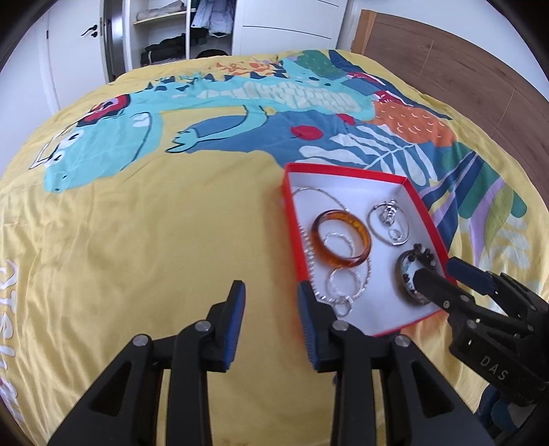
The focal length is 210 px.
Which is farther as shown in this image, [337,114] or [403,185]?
[337,114]

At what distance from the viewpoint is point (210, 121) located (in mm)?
349

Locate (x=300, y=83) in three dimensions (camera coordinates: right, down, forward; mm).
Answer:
(92, -470, 551)

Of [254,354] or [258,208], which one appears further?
[258,208]

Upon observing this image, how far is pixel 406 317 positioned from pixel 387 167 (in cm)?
26.8

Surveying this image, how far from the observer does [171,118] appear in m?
0.359

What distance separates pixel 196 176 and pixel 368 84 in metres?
0.662

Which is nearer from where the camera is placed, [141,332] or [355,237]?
[141,332]

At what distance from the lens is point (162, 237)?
216 millimetres

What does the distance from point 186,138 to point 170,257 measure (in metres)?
0.217

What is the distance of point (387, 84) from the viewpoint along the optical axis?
533mm

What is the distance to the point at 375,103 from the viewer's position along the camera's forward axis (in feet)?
1.616

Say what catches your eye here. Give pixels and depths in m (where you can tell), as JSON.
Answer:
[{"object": "silver chain necklace", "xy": [311, 269]}, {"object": "ring", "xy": [389, 223]}, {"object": "wooden headboard panel", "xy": [446, 69]}, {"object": "red box", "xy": [417, 263], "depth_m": 0.231}, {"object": "open wardrobe", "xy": [164, 38]}, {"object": "yellow cover", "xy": [137, 240], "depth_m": 0.208}]

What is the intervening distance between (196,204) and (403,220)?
0.289 metres

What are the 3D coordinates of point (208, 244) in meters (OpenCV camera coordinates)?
(-0.067, 0.015, 0.217)

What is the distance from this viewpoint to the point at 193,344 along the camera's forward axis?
2.54 inches

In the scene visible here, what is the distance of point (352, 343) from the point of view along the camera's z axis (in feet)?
0.214

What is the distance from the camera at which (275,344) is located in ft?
0.551
